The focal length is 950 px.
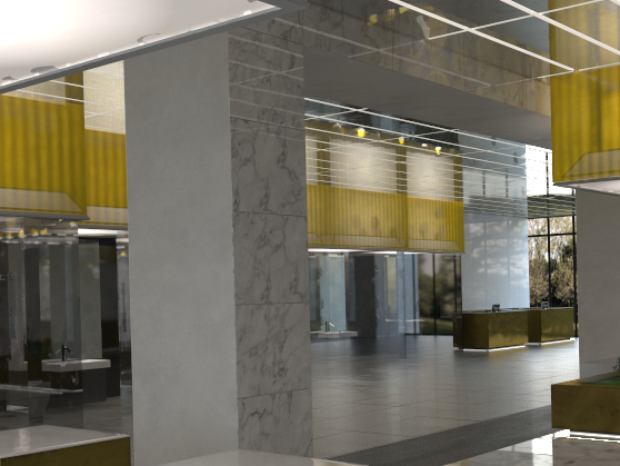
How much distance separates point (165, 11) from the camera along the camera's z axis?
5629 mm

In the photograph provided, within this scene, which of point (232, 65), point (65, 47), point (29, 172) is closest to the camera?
point (65, 47)

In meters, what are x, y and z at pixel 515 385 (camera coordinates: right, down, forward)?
(5.09, 3.89, 25.02)

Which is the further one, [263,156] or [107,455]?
[263,156]

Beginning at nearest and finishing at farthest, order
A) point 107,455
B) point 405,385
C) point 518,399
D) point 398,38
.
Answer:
1. point 107,455
2. point 398,38
3. point 518,399
4. point 405,385

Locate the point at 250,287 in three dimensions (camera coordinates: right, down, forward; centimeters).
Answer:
(-65, 59, 1035)

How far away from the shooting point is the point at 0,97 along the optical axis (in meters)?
15.2

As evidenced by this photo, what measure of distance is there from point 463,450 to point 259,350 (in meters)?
5.72

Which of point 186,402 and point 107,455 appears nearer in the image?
point 107,455

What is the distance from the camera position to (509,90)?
1593 centimetres

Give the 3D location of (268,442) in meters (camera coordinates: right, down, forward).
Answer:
(-0.47, 2.31, 10.44)

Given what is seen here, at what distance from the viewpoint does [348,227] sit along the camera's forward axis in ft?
105

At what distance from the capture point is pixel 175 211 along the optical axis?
10.7 metres

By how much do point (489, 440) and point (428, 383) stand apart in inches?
389

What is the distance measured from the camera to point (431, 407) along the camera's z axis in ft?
67.0

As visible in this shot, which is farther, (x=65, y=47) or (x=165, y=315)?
(x=165, y=315)

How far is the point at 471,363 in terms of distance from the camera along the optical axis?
32607mm

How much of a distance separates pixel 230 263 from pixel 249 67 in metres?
2.17

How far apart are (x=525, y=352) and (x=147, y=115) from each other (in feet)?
96.5

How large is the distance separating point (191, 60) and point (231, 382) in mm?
3559

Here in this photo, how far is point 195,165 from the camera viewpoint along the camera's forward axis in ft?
34.5

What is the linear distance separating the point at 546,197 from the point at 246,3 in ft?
113

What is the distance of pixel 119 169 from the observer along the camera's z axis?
764 inches
